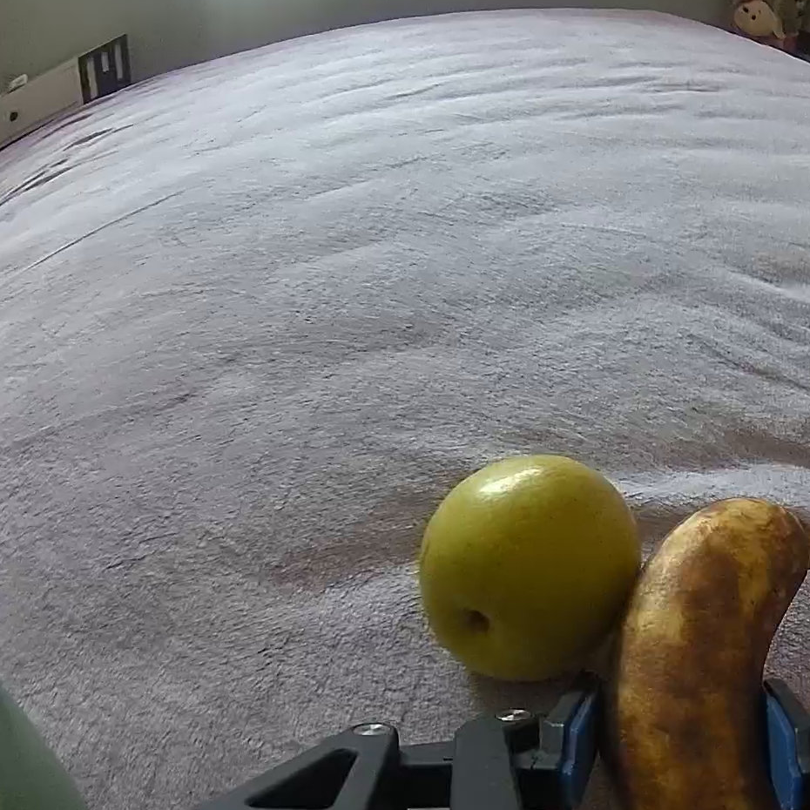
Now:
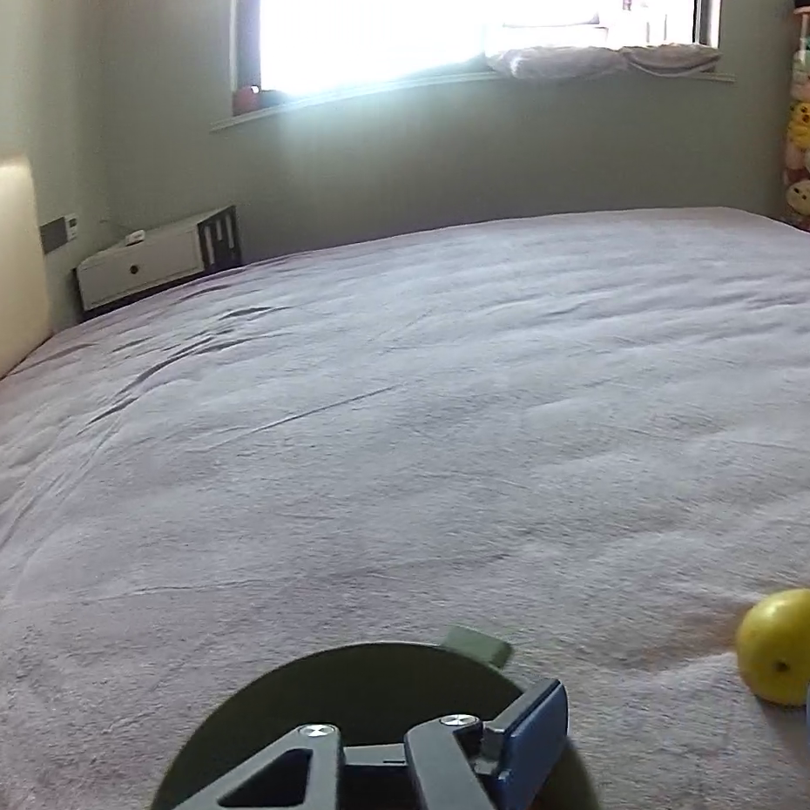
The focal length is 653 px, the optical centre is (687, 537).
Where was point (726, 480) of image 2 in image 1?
[528, 274]
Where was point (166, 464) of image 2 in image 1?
out of view
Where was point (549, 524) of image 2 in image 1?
[258, 346]
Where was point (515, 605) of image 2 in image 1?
[170, 474]
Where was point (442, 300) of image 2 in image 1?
[282, 94]
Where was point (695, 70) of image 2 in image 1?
out of view
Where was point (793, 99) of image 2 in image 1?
out of view
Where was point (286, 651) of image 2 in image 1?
out of view
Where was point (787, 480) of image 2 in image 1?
[621, 276]
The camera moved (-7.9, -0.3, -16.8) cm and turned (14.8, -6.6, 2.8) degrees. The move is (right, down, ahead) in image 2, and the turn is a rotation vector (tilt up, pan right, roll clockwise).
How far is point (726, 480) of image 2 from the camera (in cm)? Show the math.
Match in image 1: (528, 274)
Lens distortion: too large to triangulate
Depth by eye ≈ 50.6 cm
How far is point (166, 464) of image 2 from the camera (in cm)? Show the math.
Match in image 1: out of view, so can't triangulate
Depth by eye ≈ 51.6 cm
